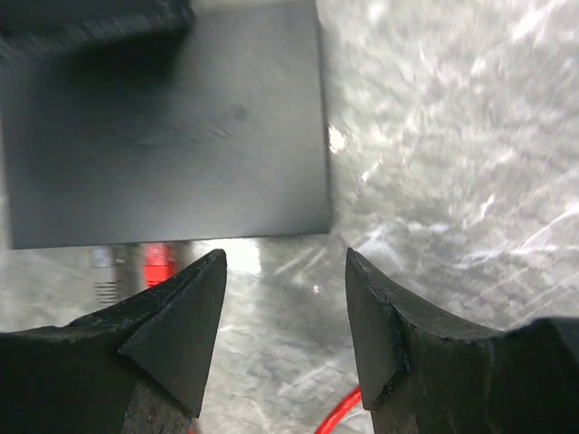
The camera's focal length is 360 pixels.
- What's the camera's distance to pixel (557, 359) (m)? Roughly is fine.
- Around 0.03 m.
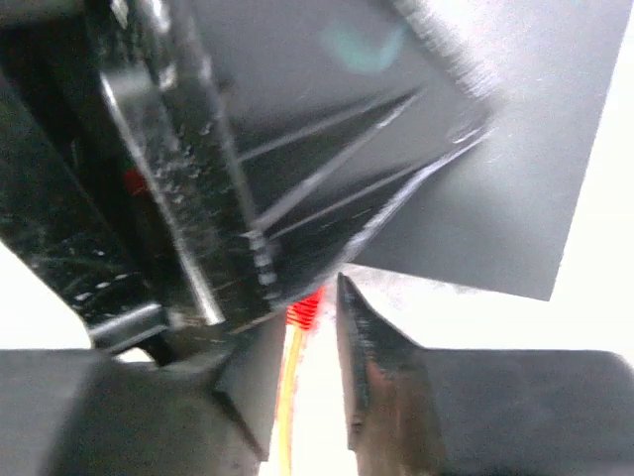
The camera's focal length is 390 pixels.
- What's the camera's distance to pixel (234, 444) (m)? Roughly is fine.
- Around 0.07 m.
